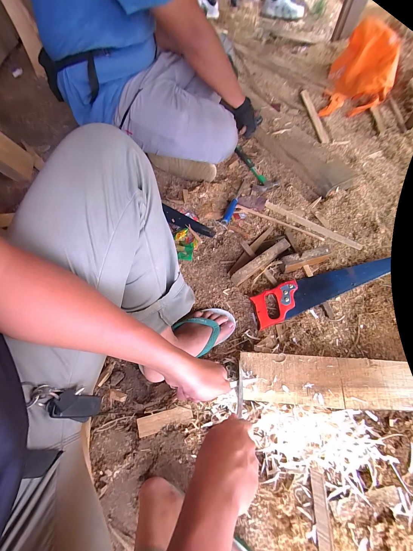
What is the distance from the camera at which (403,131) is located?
827mm

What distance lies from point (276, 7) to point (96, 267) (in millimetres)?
1695

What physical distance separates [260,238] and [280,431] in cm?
49.1

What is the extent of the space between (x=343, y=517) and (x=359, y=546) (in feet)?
0.125

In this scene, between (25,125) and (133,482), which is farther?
(25,125)

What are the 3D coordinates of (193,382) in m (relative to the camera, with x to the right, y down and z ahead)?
(-0.018, 0.150, 0.309)

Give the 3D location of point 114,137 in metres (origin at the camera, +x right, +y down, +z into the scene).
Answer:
(-0.126, -0.188, 0.300)

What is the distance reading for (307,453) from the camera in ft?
1.427

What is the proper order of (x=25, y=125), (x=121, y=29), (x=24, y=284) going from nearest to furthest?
(x=24, y=284), (x=121, y=29), (x=25, y=125)

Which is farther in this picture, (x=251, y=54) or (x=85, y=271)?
(x=251, y=54)

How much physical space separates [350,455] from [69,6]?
1245 mm

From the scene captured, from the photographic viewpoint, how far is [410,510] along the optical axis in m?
0.395

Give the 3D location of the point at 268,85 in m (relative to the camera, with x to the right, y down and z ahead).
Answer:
(0.294, -0.898, 1.046)

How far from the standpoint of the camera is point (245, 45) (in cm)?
123.4

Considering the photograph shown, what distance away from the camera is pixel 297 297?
1.919 feet

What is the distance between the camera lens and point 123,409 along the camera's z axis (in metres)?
0.522

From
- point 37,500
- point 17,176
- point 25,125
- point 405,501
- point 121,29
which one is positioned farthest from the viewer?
point 25,125

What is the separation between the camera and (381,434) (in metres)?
0.448

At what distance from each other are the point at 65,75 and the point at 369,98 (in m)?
1.143

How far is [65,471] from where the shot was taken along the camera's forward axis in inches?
11.45

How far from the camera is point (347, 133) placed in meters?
0.890

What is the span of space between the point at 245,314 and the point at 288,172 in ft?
1.871
